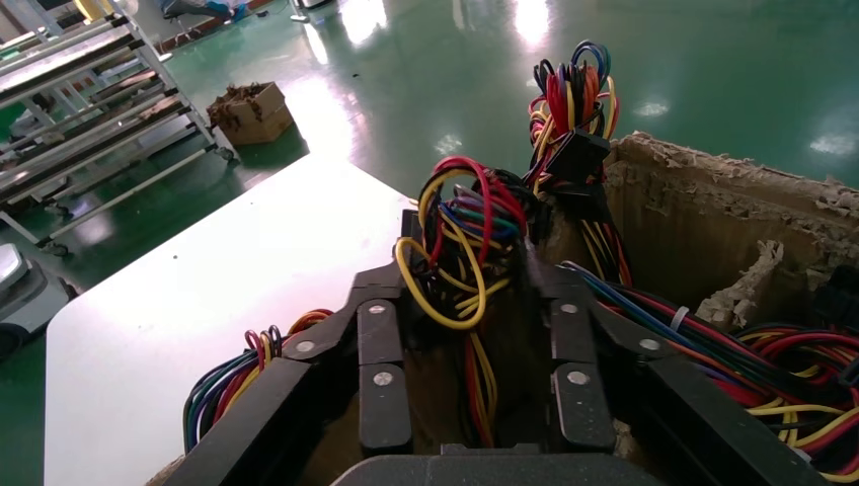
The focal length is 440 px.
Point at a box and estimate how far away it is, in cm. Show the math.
Position in the image: (248, 111)
Opposite edges: (210, 118), (288, 110)
Size in the image = √((288 − 210)² + (118 − 110)²) = 78 px
Physical size ≈ 44.3 cm
Distance = focal length × physical size / size in the image = 440 × 44.3 / 78 = 249.9 cm
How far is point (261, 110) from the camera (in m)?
2.50
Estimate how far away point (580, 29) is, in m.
2.58
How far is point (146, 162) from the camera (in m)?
2.89
